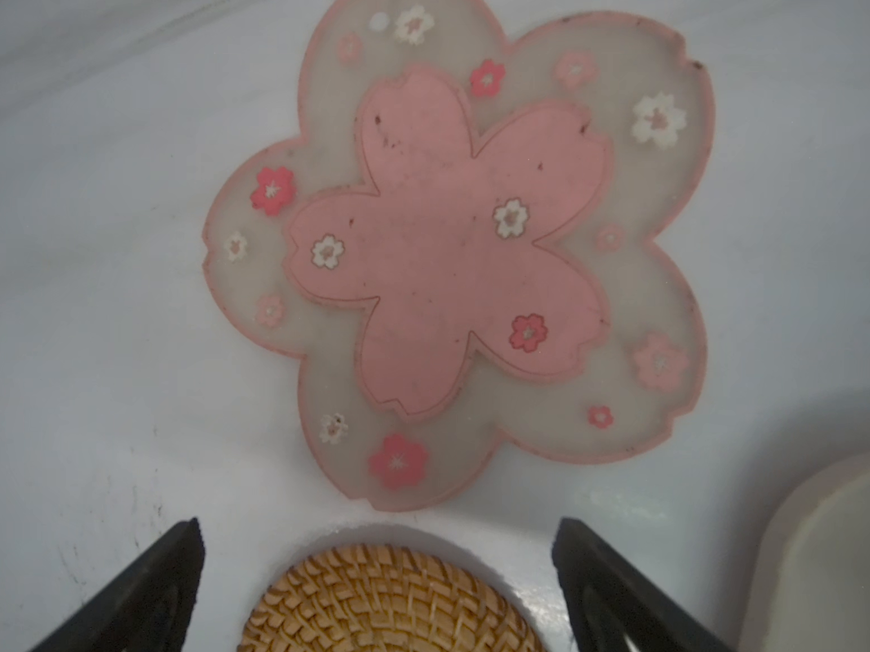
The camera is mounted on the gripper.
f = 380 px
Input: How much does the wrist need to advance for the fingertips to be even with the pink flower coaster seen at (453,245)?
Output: ~0.054 metres
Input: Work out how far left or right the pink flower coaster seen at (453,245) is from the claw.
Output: right by 0.024 metres
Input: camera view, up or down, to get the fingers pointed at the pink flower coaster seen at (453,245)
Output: up
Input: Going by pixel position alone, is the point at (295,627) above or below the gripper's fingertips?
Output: below
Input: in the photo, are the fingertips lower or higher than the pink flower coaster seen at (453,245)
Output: lower
